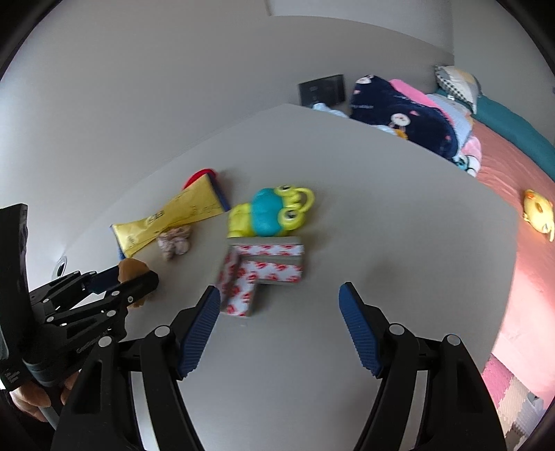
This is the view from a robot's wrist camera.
### What's the z-distance of the spot at pixel column 324, row 120 from the camera?
(1) 106.4cm (2) 33.0cm (3) 48.7cm (4) 72.0cm
2

### What's the z-distance of the dark blanket at column 399, row 115 from the camera?
(1) 37.7cm (2) 14.3cm (3) 23.2cm
1

### What's the z-distance of the spot at pixel column 336, row 303 from the camera?
(1) 42.6cm (2) 8.5cm (3) 14.6cm (4) 24.9cm
3

